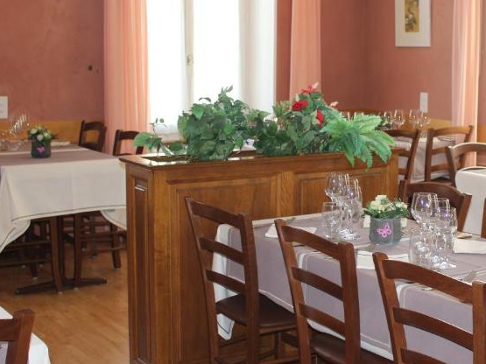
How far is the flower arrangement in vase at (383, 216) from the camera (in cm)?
351.2
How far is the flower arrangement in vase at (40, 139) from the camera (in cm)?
583.6
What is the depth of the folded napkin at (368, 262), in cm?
328.3
